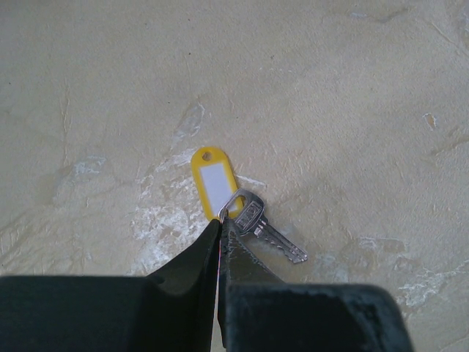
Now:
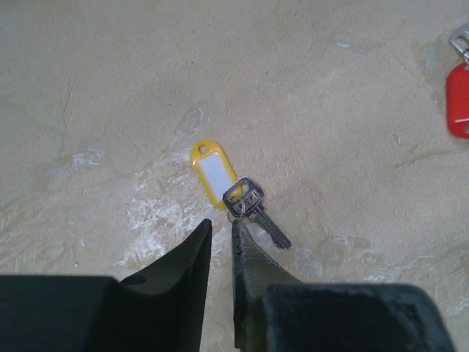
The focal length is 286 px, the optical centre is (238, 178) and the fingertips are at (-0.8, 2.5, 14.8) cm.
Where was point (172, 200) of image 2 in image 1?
[176, 206]
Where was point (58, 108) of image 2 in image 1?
[57, 116]
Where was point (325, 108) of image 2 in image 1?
[342, 91]
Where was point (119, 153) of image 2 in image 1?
[120, 159]
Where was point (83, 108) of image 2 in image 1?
[81, 115]
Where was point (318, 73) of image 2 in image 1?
[331, 51]
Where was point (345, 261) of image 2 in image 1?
[374, 268]
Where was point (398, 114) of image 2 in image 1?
[431, 91]
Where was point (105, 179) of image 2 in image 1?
[108, 188]
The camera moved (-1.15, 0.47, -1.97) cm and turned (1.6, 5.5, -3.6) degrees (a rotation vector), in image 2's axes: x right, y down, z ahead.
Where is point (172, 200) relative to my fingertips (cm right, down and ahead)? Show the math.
In image 1: (176, 206)
Lens distortion: small
With the camera's turn undone = (176, 206) rotated by (-1.6, -5.5, 3.6) degrees = (144, 210)
Disparity in x = 144 - 172 = -28 px
Pixels from centre = 144 - 238 = -94 px
Depth = (focal length * move right - pixels from centre * move ahead) / disparity = (286 * (-1.15) - (-94) * (-1.97)) / (-28) = (-328.9 - 185.18) / (-28) = -514.08 / (-28) = 18.4 cm
Right of the camera = (x - centre x) * depth / focal length = (172 - 238) * 18.4 / 286 = -4.2 cm
Down from the camera = (y - centre y) * depth / focal length = (200 - 178) * 18.4 / 286 = 1.4 cm
Offset = (right, down, depth) - fingertips = (-4.2, 1.4, 18.4) - (-0.8, 2.5, 14.8) = (-3.4, -1.1, 3.6) cm
Is that point where the fingertips would close? no
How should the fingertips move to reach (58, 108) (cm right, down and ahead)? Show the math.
In image 1: (57, 116)
Lens distortion: small
With the camera's turn undone = (57, 116) rotated by (-1.6, -5.5, 3.6) degrees = (22, 108)
Disparity in x = 22 - 58 = -36 px
Pixels from centre = 22 - 238 = -216 px
Depth = (focal length * move right - pixels from centre * move ahead) / disparity = (286 * (-1.15) - (-216) * (-1.97)) / (-36) = (-328.9 - 425.52) / (-36) = -754.42 / (-36) = 21.0 cm
Right of the camera ~ -13.4 cm
Down from the camera ~ -5.2 cm
Offset = (right, down, depth) - fingertips = (-13.4, -5.2, 21.0) - (-0.8, 2.5, 14.8) = (-12.6, -7.7, 6.2) cm
Is that point where the fingertips would close? no
